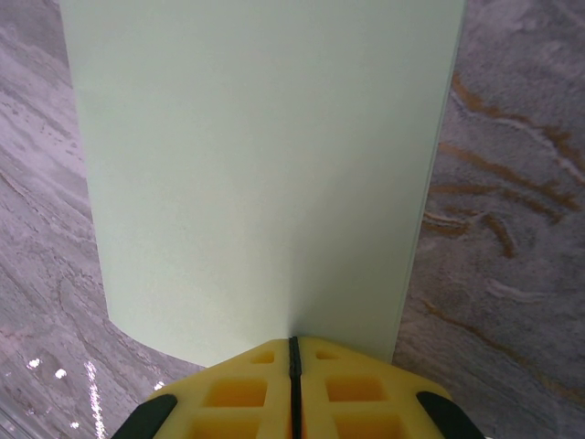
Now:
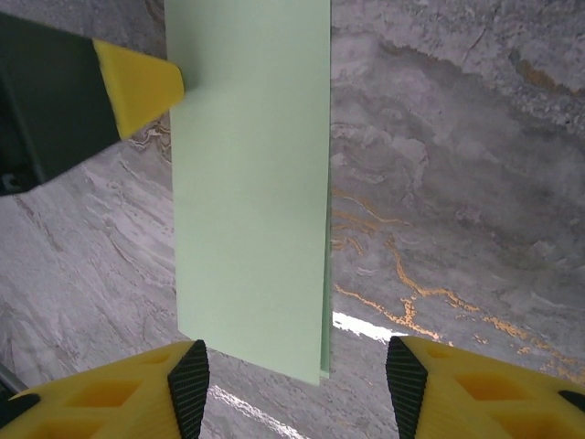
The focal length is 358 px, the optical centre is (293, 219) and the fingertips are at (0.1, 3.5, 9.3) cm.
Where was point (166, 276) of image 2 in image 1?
[84, 226]
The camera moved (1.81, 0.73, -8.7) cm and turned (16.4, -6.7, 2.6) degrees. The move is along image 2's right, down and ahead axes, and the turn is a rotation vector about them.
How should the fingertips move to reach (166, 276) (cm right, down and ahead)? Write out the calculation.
Match in image 1: (84, 226)
Lens distortion: small
Without the rotation = (84, 226) rotated by (-16.4, 6.7, -2.6) degrees = (131, 337)
Parallax in y = 337 - 276 = 61 px
Pixels from centre = 337 - 219 = 118 px
Depth = (focal length * move down - pixels from centre * move ahead) / parallax = (358 * 0.73 - 118 * (-8.7)) / 61 = (261.34 - (-1026.6)) / 61 = 1287.94 / 61 = 21.1 cm
Right of the camera = (x - centre x) * depth / focal length = (166 - 293) * 21.1 / 358 = -7.5 cm
Down from the camera = (y - centre y) * depth / focal length = (276 - 219) * 21.1 / 358 = 3.4 cm
Offset = (right, down, depth) - fingertips = (-7.5, 3.4, 21.1) - (0.1, 3.5, 9.3) = (-7.6, -0.1, 11.8) cm
Between the fingers? no
